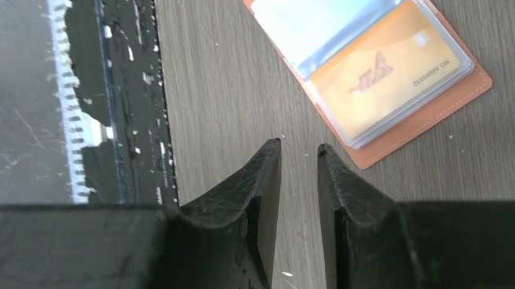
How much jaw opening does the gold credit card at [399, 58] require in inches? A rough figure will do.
2

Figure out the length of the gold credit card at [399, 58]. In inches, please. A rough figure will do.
3

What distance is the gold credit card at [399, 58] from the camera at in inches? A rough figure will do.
9

